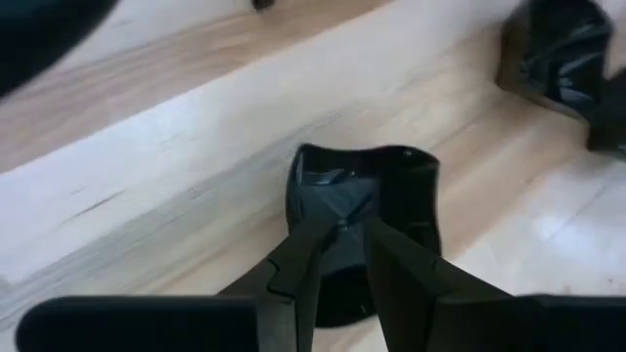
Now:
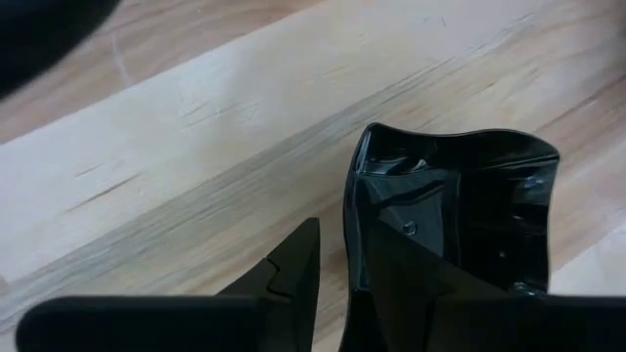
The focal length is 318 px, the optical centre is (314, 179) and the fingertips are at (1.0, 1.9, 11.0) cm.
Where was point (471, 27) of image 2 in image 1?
[379, 74]
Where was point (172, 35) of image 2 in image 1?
[151, 84]
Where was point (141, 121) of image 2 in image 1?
[125, 150]
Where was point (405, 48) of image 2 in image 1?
[330, 90]
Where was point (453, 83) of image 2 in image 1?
[369, 114]
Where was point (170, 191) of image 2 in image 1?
[149, 203]
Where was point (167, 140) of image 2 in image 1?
[147, 163]
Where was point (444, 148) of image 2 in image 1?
[365, 160]
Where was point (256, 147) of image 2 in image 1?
[219, 166]
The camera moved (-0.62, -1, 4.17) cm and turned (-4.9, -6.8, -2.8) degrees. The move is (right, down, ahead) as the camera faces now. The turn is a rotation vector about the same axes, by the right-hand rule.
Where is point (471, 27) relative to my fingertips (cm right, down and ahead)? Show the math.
Match in image 1: (379, 74)
Lens distortion: small
Corrected for the turn = (379, 74) rotated by (4.9, 6.8, 2.8) degrees = (429, 43)
Disparity in x = 429 - 471 = -42 px
Pixels from centre = 429 - 314 = 115 px
Depth = (focal length · move right - pixels from centre · move ahead) / disparity = (318 · (-0.62) - 115 · 4.17) / (-42) = (-197.16 - 479.55) / (-42) = -676.71 / (-42) = 16.1 cm
Right of the camera = (x - centre x) · depth / focal length = (471 - 314) · 16.1 / 318 = 7.9 cm
Down from the camera = (y - centre y) · depth / focal length = (27 - 179) · 16.1 / 318 = -7.7 cm
From the fingertips = (right, down, depth) - fingertips = (7.9, -7.7, 16.1) - (1.0, 1.9, 11.0) = (6.9, -9.6, 5.1) cm
Between the fingers? no
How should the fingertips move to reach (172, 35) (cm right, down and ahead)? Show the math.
Match in image 1: (151, 84)
Lens distortion: small
Corrected for the turn = (151, 84) rotated by (4.9, 6.8, 2.8) degrees = (197, 52)
Disparity in x = 197 - 172 = 25 px
Pixels from centre = 197 - 314 = -117 px
Depth = (focal length · move right - pixels from centre · move ahead) / disparity = (318 · (-0.62) - (-117) · 4.17) / 25 = (-197.16 - (-487.89)) / 25 = 290.73 / 25 = 11.6 cm
Right of the camera = (x - centre x) · depth / focal length = (172 - 314) · 11.6 / 318 = -5.2 cm
Down from the camera = (y - centre y) · depth / focal length = (35 - 179) · 11.6 / 318 = -5.3 cm
From the fingertips = (right, down, depth) - fingertips = (-5.2, -5.3, 11.6) - (1.0, 1.9, 11.0) = (-6.2, -7.2, 0.6) cm
Between the fingers? no
